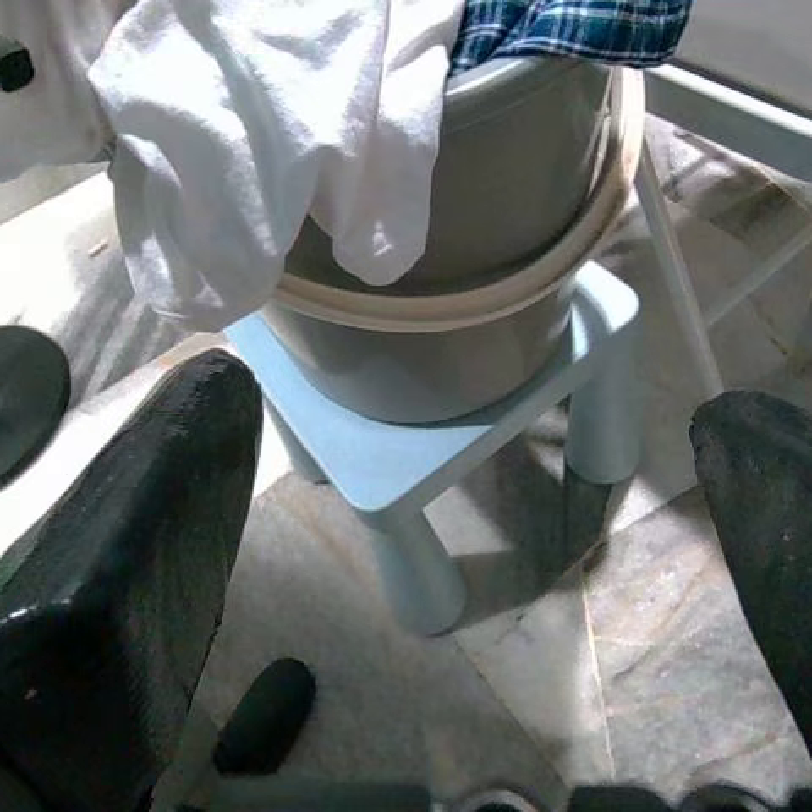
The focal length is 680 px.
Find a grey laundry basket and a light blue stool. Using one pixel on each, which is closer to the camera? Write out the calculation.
Grey laundry basket: at (506, 308), depth ≈ 37.6 cm
Light blue stool: at (389, 469), depth ≈ 53.8 cm
Depths: 37.6 < 53.8
Answer: grey laundry basket
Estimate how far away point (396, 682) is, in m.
0.719
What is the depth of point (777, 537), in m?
0.079
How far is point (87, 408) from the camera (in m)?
0.988
